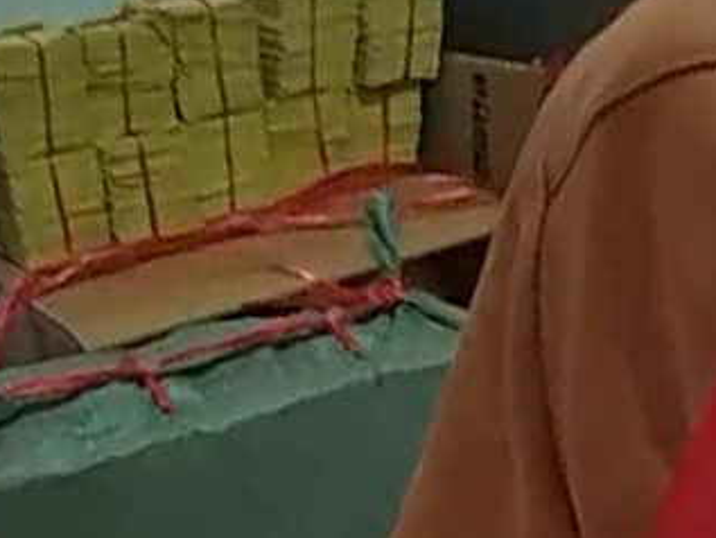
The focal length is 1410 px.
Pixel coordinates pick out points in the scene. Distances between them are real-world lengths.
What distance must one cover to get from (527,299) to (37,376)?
3.668ft

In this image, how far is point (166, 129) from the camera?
186.0 cm

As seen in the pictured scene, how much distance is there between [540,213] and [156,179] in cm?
161.7

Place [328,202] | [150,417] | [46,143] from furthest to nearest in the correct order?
[328,202], [46,143], [150,417]

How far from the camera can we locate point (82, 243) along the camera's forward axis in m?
1.810

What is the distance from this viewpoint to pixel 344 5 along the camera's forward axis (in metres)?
2.032

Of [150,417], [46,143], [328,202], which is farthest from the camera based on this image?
[328,202]

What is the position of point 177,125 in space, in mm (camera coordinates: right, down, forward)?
(-242, -192, 1876)

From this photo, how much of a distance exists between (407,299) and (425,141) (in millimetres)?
639

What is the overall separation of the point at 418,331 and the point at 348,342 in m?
0.088

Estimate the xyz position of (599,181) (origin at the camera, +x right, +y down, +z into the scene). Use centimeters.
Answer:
(4.3, -1.5, 25.3)

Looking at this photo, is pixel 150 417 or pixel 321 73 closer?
pixel 150 417

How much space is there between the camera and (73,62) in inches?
71.51

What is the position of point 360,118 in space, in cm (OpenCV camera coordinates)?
(0.3, -21.4, 200.9)

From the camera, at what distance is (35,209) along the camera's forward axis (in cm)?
179.9

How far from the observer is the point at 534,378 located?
0.899 feet

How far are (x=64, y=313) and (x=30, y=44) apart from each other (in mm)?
378

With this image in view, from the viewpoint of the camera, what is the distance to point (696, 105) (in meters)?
0.236

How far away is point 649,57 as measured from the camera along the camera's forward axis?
0.251m

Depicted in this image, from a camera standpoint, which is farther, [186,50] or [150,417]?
[186,50]

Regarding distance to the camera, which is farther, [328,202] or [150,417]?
[328,202]

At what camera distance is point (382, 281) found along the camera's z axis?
57.84 inches

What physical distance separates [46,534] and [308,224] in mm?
806
